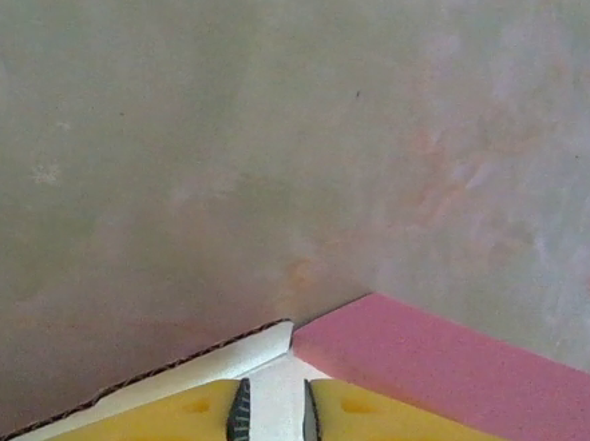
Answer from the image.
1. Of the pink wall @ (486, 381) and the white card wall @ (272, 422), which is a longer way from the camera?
The white card wall is farther.
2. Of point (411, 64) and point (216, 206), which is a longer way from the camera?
Point (411, 64) is farther.
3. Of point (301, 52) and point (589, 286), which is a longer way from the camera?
Point (589, 286) is farther.
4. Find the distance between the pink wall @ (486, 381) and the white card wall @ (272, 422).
Somewhere around 4.9 cm.
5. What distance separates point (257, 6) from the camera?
I'd estimate 9.5 cm.
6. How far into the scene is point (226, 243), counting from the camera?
10.2 cm, roughly.
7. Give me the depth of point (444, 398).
Somewhere near 9.4 cm.
